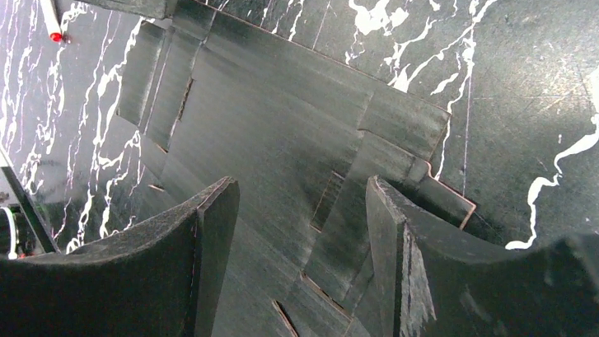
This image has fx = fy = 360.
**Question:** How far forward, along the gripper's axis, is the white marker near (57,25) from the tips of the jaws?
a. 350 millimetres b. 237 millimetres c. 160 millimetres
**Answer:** b. 237 millimetres

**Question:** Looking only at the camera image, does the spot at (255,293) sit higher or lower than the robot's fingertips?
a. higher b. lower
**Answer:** b. lower

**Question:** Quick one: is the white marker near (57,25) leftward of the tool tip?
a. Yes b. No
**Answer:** a. Yes

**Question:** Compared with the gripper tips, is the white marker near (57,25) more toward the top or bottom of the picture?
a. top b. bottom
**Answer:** a. top

